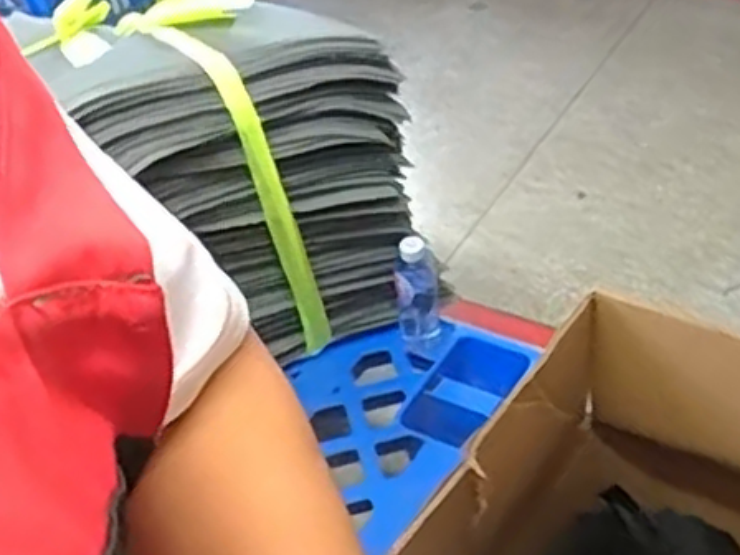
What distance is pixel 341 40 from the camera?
3.788 ft

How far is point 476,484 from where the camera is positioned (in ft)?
2.506

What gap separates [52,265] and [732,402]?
0.721 meters

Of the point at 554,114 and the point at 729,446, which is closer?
the point at 729,446

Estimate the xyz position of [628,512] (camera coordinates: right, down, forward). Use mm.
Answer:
(285, 259, 1026)

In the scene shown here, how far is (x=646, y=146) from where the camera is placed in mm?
1921

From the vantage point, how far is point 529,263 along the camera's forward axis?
5.391 ft

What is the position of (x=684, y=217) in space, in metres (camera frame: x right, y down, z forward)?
(0.588, -0.112, 1.747)

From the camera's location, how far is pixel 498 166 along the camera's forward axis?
1.904 metres

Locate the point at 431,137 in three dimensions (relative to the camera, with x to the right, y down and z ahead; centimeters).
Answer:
(13.1, -29.1, 198.9)

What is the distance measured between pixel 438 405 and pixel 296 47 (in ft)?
1.650

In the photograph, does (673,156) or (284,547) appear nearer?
(284,547)

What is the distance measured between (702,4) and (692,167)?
727 mm

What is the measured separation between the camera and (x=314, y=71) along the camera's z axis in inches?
46.33

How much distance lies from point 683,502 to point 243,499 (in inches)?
30.63

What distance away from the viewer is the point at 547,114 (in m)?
2.035

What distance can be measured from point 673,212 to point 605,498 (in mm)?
851

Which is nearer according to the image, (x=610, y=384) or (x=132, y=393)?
(x=132, y=393)

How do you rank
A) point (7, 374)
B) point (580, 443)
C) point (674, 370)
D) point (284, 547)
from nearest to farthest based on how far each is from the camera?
point (7, 374), point (284, 547), point (674, 370), point (580, 443)

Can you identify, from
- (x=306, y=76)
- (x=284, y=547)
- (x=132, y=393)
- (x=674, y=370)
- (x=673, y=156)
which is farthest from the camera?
(x=673, y=156)

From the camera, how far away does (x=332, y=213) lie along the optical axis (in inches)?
49.71

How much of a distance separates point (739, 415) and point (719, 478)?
14.2 cm

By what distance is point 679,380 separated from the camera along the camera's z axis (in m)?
0.843
